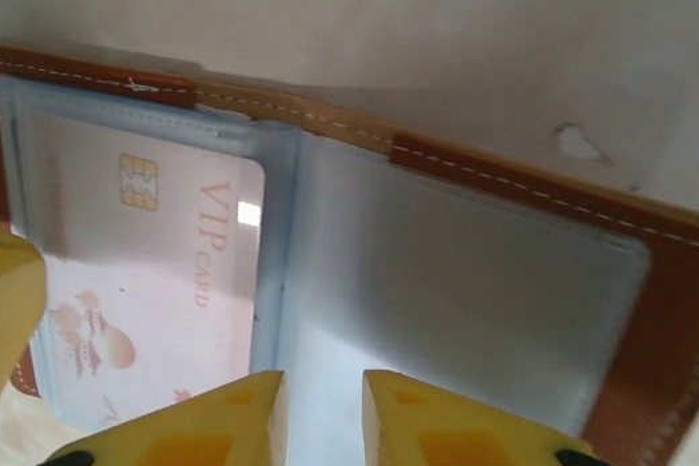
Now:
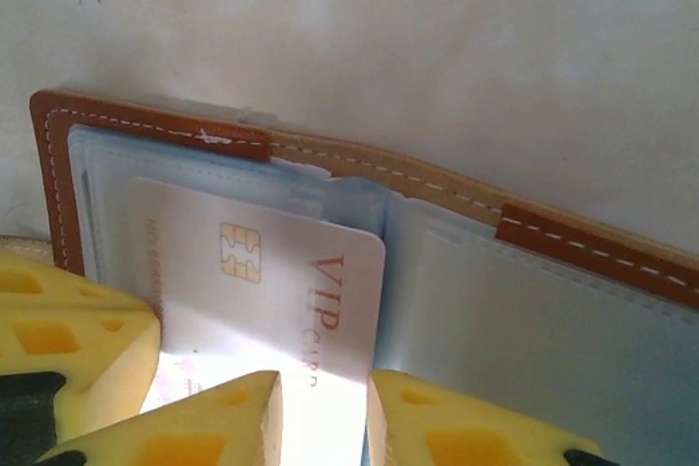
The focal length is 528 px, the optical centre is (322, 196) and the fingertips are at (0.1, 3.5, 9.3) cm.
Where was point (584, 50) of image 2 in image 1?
[456, 9]
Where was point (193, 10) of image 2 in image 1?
out of view
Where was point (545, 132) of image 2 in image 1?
[427, 79]
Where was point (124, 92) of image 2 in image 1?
[53, 44]
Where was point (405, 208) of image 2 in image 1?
[314, 145]
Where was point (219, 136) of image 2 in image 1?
[147, 85]
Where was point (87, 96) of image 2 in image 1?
[14, 47]
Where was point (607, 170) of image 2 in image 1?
[476, 111]
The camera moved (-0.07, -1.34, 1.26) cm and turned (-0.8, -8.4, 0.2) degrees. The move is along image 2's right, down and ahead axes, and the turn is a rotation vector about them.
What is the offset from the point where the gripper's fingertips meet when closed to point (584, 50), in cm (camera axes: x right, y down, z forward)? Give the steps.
Same point in image 1: (456, 9)
Lens distortion: small
Corrected for the turn = (456, 9) rotated by (0.8, 8.4, -0.2) degrees = (542, -10)
Parallax in y = -10 − 50 = -60 px
Pixels from centre = -10 − 196 = -206 px
Depth = (focal length × move down − pixels from centre × move ahead) ÷ parallax = (528 × (-1.34) − (-206) × 1.26) ÷ (-60) = (-707.52 − (-259.56)) ÷ (-60) = -447.96 ÷ (-60) = 7.5 cm
Right of the camera = (x − centre x) × depth ÷ focal length = (584 − 322) × 7.5 ÷ 528 = 3.7 cm
Down from the camera = (y − centre y) × depth ÷ focal length = (50 − 196) × 7.5 ÷ 528 = -2.1 cm
Offset = (right, down, depth) − fingertips = (3.7, -2.1, 7.5) − (0.1, 3.5, 9.3) = (3.6, -5.6, -1.8) cm
Would the fingertips close on that exact spot? no
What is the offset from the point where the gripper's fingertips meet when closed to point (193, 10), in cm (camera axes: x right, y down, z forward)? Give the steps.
Same point in image 1: out of view, so can't triangulate
Depth by eye ≈ 9.5 cm
Right of the camera = (x − centre x) × depth ÷ focal length = (193 − 322) × 9.5 ÷ 528 = -2.3 cm
Down from the camera = (y − centre y) × depth ÷ focal length = (10 − 196) × 9.5 ÷ 528 = -3.3 cm
Offset = (right, down, depth) − fingertips = (-2.3, -3.3, 9.5) − (0.1, 3.5, 9.3) = (-2.4, -6.8, 0.2) cm
Would the fingertips close on that exact spot? no
